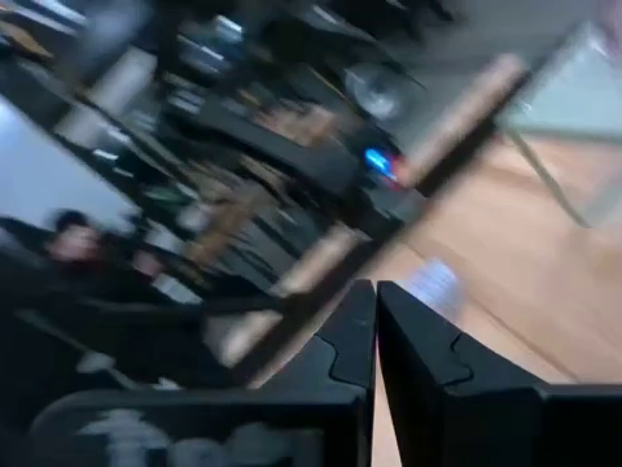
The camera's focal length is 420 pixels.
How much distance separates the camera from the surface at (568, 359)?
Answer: 31.8cm.
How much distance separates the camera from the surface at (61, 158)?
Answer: 250.2cm.
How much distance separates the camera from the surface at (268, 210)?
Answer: 169.1cm.
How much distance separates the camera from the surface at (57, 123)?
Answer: 244.9cm.
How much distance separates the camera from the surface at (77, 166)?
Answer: 252.0cm.
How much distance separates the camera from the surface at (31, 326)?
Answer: 57.0cm.
